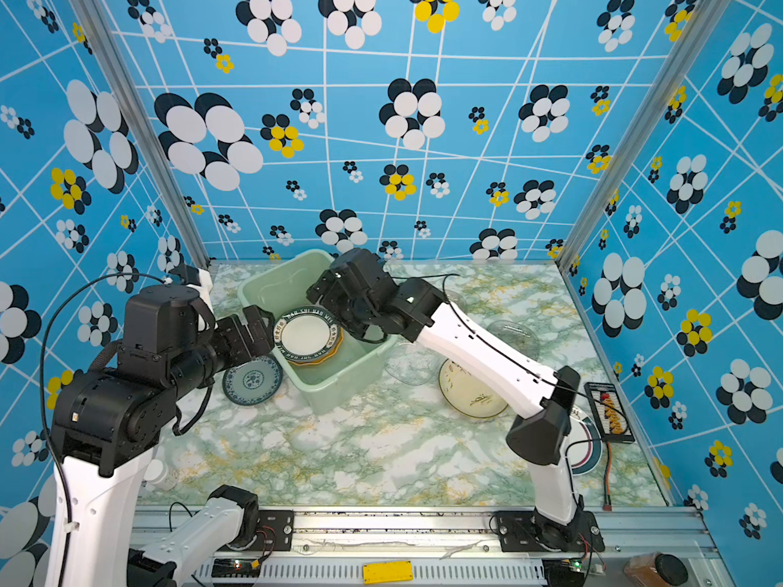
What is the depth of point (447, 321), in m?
0.51
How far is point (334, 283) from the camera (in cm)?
66.2
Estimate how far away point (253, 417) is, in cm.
90.4
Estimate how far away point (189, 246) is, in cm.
118.5
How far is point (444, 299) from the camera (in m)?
0.53
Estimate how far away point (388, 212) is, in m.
1.13
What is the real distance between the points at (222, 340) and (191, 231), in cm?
78.1
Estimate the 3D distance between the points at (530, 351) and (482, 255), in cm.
37.2
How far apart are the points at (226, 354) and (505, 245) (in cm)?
100.8
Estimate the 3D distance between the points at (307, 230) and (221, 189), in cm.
27.1
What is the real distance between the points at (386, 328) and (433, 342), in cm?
6.8
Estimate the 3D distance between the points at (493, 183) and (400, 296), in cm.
68.9
